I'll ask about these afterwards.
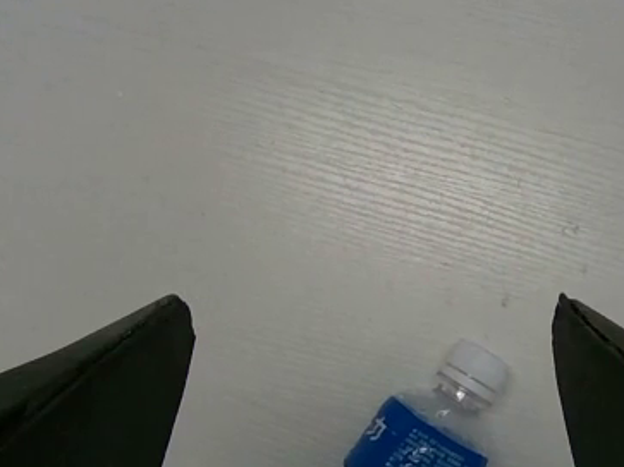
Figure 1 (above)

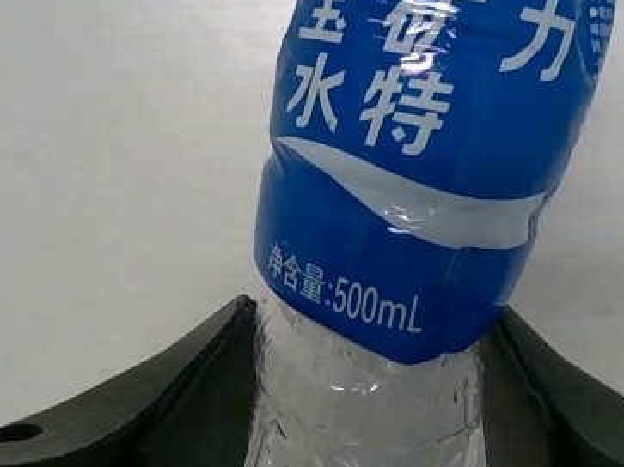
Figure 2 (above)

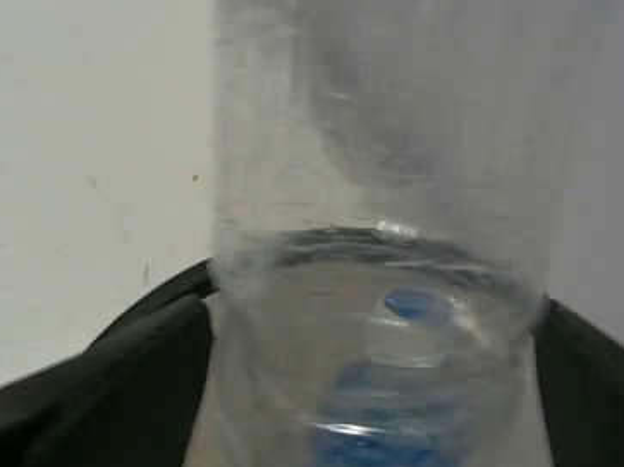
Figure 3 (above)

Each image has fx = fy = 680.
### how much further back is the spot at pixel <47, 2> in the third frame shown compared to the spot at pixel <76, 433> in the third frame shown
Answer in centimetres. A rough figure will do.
48

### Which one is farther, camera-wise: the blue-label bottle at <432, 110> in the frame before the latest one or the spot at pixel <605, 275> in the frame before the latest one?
spot at pixel <605, 275> in the frame before the latest one

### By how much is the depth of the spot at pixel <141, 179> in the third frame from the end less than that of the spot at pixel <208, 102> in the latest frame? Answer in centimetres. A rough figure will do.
14

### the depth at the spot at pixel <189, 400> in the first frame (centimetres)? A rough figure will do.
39

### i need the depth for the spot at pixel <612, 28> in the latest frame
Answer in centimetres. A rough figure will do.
32

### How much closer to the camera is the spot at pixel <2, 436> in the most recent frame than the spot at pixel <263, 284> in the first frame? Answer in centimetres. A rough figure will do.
31

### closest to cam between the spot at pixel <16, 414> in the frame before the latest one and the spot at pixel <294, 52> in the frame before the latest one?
spot at pixel <294, 52> in the frame before the latest one

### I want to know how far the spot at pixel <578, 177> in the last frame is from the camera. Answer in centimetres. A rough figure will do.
37

